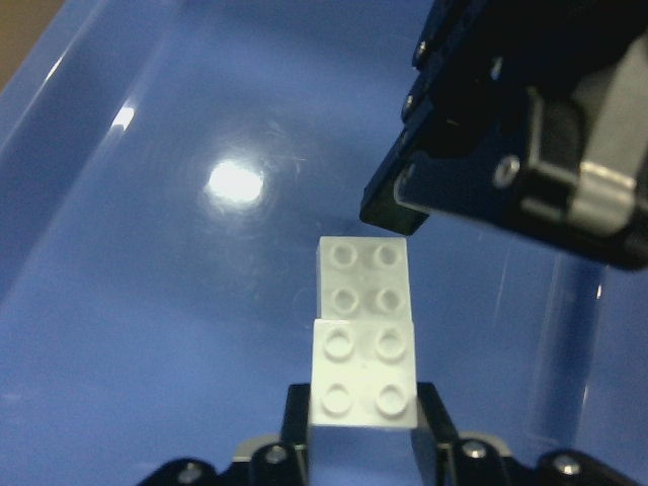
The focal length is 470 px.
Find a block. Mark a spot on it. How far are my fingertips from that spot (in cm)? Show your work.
Where the fingertips would meet: at (360, 412), depth ≈ 16.0 cm
Block: at (362, 275), depth ≈ 16.1 cm
Ahead = object depth - fingertip depth = 16.1 - 16.0 = 0.1 cm
Right of the fingertips ≈ 0.1 cm
Down from the fingertips ≈ -4.6 cm
Total distance = √(ahead² + right² + down²) = √(0.1² + 0.1² + (-4.6)²) = 4.6 cm
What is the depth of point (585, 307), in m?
0.19
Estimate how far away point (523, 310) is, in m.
0.19
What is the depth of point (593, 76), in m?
0.07
